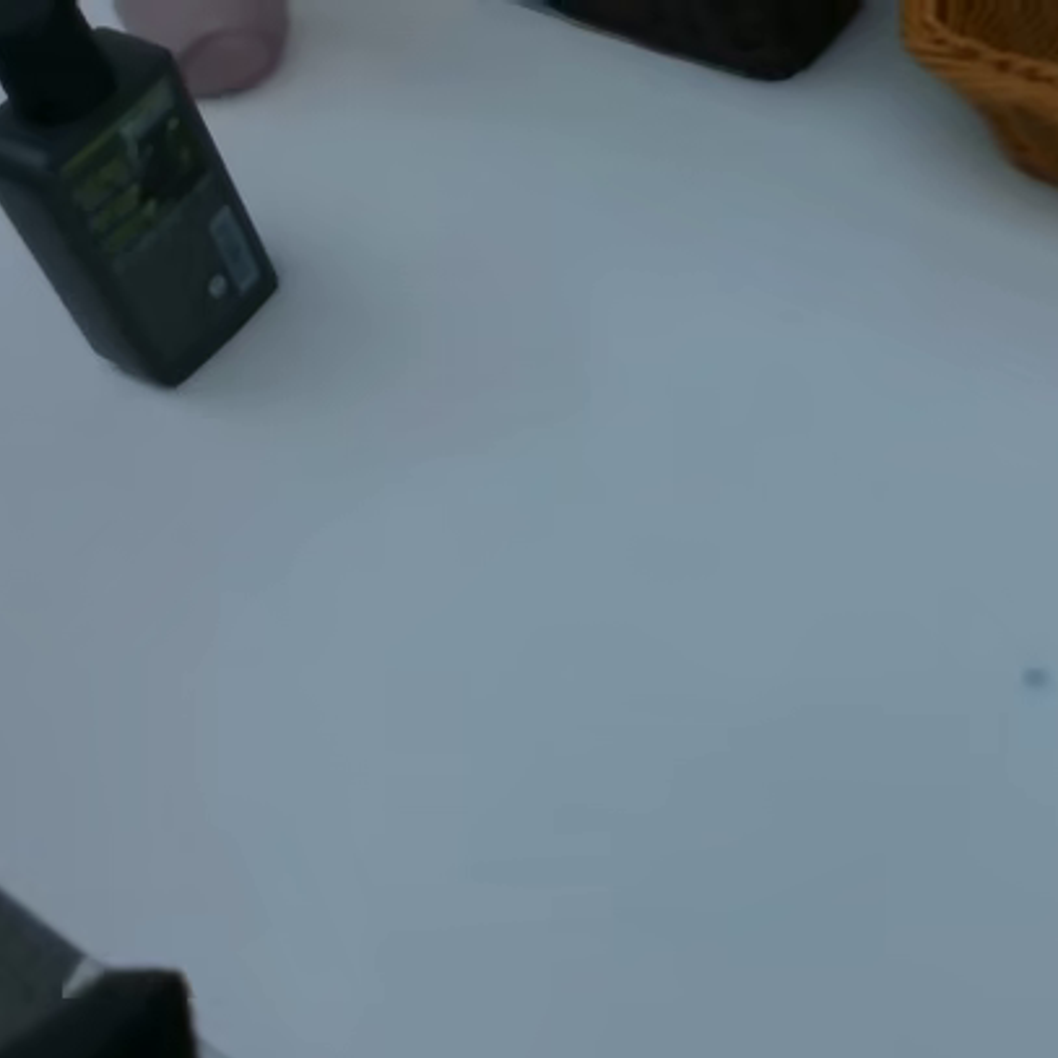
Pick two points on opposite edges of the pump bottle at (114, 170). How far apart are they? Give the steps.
Actual size ≈ 6.6 cm
Edges: (13, 222), (203, 125)
Size in pixels = √((203 − 13)² + (222 − 125)²) = 213 px
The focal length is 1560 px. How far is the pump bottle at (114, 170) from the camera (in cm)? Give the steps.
Distance from the camera = focal length × actual size ÷ size in pixels = 1560 × 6.6 ÷ 213 = 48.3 cm
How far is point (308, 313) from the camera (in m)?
0.570
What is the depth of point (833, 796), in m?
0.436
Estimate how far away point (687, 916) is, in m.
0.420
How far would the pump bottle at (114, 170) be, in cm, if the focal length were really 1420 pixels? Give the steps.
Distance from the camera = focal length × actual size ÷ size in pixels = 1420 × 6.6 ÷ 213 = 44.0 cm
